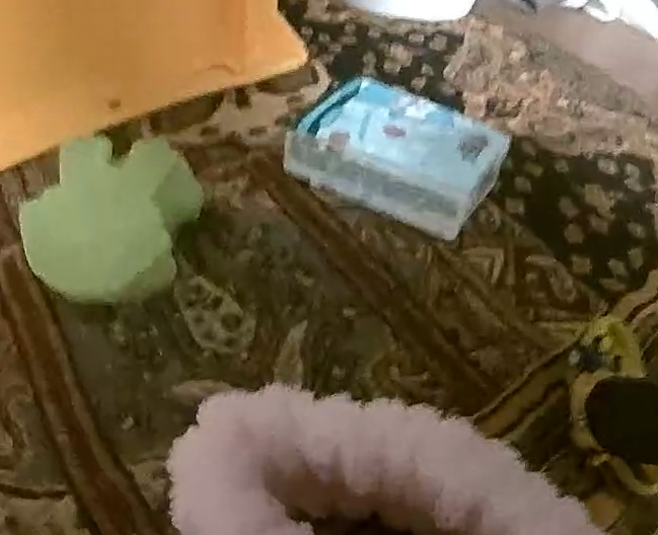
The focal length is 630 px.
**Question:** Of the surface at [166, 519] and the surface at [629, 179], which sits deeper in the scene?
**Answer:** The surface at [629, 179] is farther.

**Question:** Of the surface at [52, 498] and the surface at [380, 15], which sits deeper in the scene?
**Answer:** The surface at [380, 15] is farther.

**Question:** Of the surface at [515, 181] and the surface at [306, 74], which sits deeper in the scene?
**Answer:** The surface at [306, 74] is farther.

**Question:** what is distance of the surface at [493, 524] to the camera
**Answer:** Roughly 4.1 inches from the viewpoint.

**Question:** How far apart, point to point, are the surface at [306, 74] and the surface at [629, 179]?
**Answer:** That's roughly 6.6 inches.

